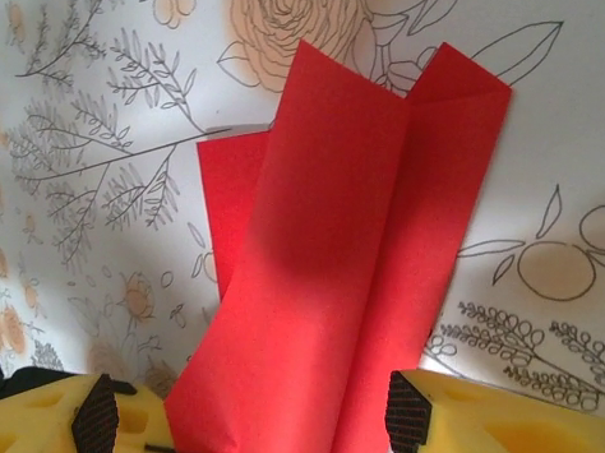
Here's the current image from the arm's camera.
- gripper tip distance to the paper plane located at <345, 269>: 0.030 metres
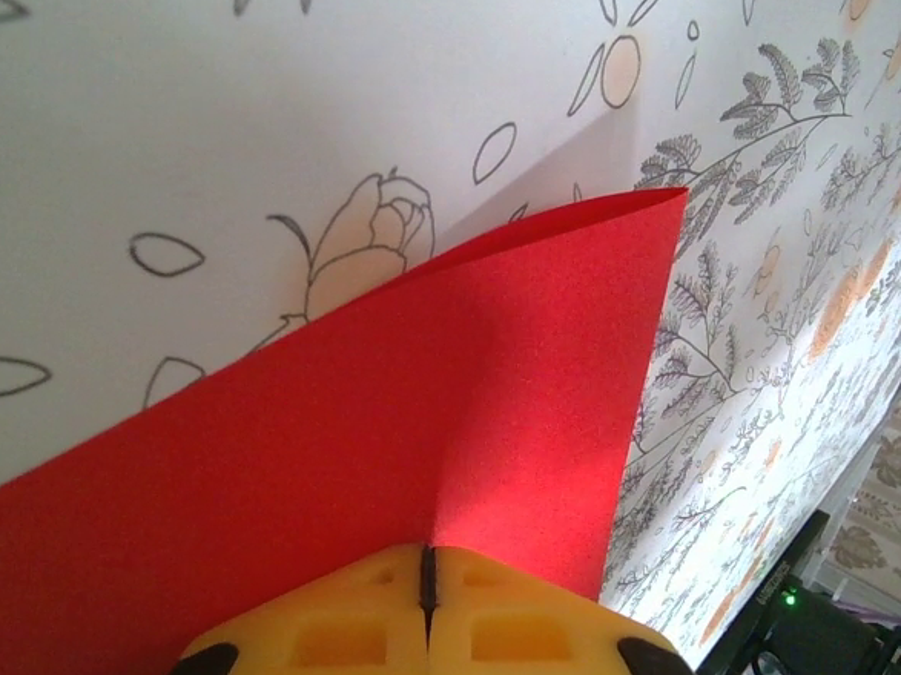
- gripper tip distance to the paper located at <378, 448>: 0.031 metres
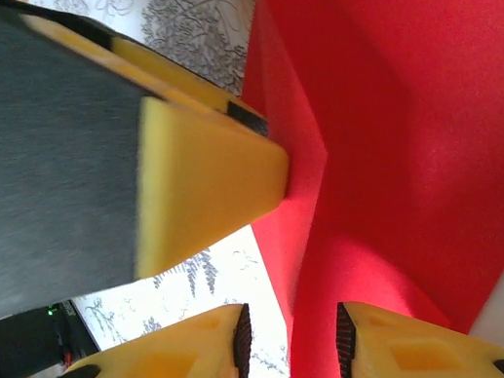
- gripper tip distance to the paper located at <433, 117>: 0.059 metres
